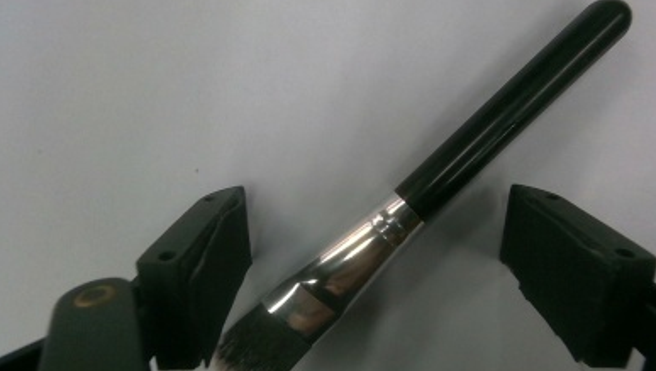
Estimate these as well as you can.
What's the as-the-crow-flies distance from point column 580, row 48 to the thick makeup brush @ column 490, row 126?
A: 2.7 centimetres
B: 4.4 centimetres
A
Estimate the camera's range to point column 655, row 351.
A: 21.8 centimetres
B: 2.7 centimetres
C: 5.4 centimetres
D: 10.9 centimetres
C
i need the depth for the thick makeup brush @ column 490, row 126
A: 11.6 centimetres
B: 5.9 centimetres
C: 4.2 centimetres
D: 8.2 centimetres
D
